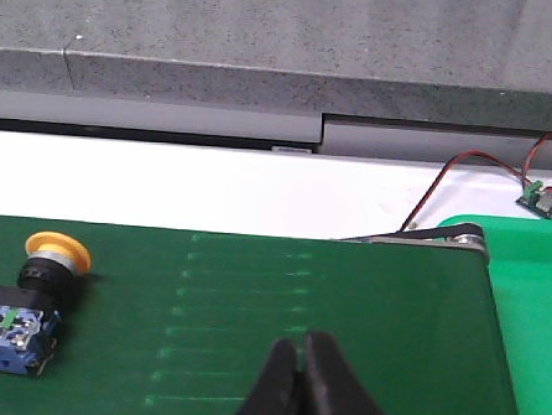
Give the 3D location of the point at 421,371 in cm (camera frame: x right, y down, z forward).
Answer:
(8.0, 9.0, 33.2)

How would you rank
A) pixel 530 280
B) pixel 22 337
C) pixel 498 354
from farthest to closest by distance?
pixel 530 280
pixel 498 354
pixel 22 337

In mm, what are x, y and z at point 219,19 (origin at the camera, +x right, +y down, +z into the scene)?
(-54, -182, 597)

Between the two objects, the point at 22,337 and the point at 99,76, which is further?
the point at 99,76

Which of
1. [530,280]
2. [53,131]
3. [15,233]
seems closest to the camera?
[15,233]

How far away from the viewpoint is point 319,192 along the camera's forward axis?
551 mm

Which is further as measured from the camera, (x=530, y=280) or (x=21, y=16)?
(x=21, y=16)

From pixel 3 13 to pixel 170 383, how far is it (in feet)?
1.42

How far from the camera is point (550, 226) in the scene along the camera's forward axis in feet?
1.56

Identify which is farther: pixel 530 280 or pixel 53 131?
pixel 53 131

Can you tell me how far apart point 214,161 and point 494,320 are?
1.025 ft

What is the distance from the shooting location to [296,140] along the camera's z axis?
1.956 feet

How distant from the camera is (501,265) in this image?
18.89 inches

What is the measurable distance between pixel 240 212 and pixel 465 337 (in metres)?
0.24

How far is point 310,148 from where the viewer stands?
0.60m

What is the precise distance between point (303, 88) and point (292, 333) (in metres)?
0.25

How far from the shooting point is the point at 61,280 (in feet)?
1.15

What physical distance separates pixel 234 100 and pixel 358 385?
1.567 ft

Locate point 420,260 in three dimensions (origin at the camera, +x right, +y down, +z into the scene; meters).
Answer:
(0.094, 0.035, 0.393)

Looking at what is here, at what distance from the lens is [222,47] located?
553 millimetres

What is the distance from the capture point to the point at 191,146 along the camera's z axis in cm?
59.8

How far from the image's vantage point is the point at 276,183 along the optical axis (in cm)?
55.8

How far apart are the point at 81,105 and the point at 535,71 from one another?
417 millimetres
